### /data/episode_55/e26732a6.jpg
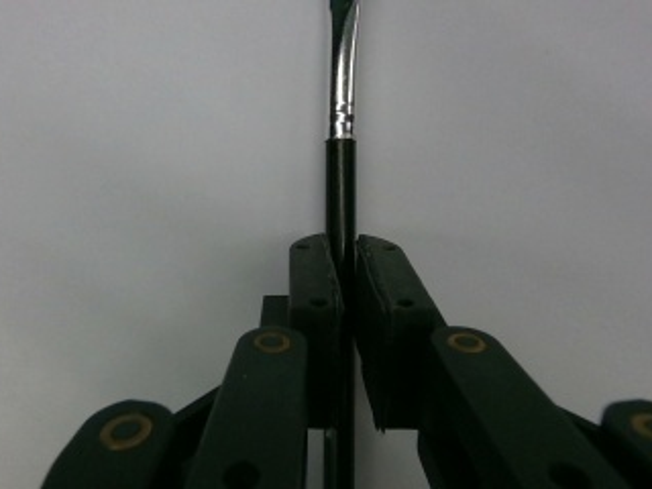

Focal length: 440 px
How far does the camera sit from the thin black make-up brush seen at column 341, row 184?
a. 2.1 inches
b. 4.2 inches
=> b
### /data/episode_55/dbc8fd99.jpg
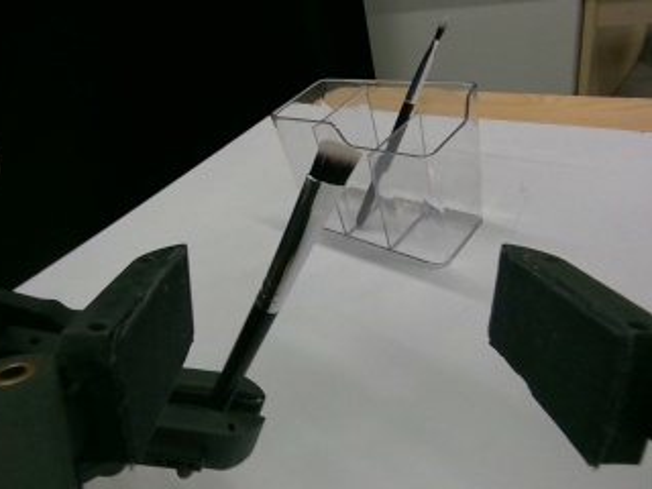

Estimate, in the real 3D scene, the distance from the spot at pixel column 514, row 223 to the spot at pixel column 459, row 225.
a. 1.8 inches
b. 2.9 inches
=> a
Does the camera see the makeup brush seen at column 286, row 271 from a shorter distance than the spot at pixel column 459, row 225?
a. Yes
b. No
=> a
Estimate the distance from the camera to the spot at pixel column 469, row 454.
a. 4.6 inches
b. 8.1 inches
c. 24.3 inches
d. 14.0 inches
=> b
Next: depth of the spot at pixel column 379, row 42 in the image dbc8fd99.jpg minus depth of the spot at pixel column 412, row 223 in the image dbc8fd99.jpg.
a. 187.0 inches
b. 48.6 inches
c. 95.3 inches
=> b
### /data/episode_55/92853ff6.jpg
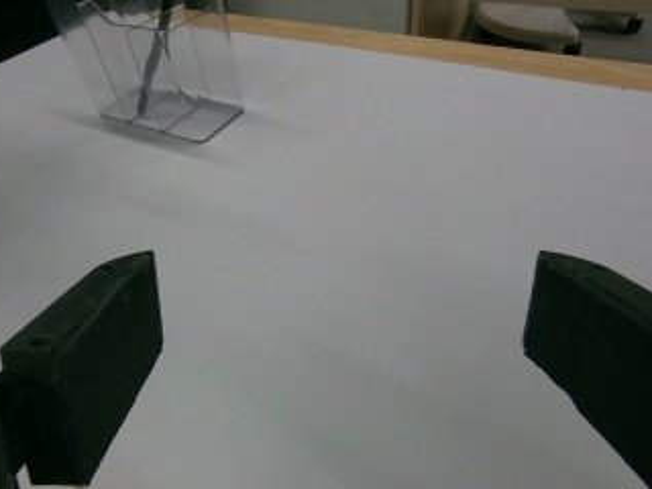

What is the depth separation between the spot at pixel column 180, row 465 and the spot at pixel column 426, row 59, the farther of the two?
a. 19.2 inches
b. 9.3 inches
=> b
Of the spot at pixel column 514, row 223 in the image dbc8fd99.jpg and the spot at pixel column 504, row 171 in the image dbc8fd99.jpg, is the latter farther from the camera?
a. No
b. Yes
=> b
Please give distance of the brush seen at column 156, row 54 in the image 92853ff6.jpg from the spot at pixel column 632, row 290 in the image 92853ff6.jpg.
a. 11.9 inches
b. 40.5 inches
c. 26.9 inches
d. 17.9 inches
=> a
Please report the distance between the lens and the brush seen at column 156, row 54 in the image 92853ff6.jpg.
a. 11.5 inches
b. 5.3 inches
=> a
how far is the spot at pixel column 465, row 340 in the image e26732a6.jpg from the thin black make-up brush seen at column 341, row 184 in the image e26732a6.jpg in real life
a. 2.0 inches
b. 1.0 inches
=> a
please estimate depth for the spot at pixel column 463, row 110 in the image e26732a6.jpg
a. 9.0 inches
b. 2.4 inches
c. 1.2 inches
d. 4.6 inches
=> d
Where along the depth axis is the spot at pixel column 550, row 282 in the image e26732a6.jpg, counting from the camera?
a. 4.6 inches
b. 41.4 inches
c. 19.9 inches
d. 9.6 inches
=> a
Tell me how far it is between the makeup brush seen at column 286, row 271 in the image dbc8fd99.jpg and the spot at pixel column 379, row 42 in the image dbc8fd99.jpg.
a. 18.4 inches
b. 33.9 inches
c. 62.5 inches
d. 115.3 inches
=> c
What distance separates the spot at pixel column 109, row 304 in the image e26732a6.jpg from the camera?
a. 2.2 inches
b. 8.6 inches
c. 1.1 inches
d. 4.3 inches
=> d
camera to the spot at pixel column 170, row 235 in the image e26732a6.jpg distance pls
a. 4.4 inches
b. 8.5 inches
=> a
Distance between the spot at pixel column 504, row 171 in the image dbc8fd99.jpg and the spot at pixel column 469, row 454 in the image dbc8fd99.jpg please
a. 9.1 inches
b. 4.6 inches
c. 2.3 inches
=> a
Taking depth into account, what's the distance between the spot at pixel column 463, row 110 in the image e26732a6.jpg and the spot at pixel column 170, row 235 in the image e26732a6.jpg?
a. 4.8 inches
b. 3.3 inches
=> b
